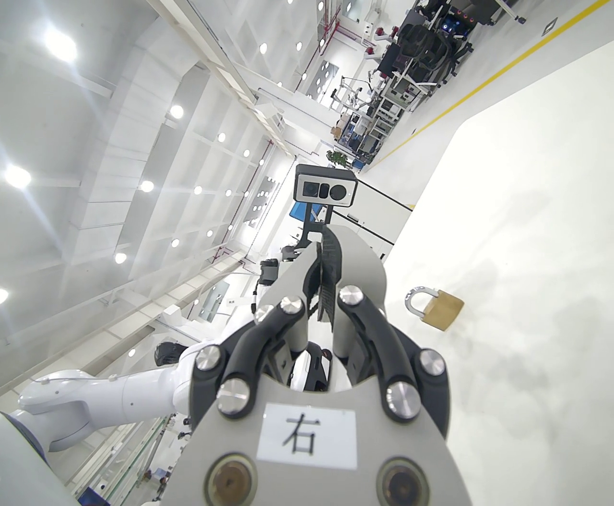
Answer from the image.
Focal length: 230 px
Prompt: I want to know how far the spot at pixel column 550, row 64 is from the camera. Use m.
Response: Depth: 1.346 m.

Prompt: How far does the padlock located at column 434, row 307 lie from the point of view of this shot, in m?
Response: It's about 0.270 m away.

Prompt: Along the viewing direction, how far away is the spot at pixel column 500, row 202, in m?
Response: It's roughly 0.284 m from the lens.

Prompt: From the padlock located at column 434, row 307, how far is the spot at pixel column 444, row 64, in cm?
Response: Roughly 494.2 cm in a straight line.

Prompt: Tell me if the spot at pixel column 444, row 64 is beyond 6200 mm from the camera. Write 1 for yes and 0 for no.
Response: 0

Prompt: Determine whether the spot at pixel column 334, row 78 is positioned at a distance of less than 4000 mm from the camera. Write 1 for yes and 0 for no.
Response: 0

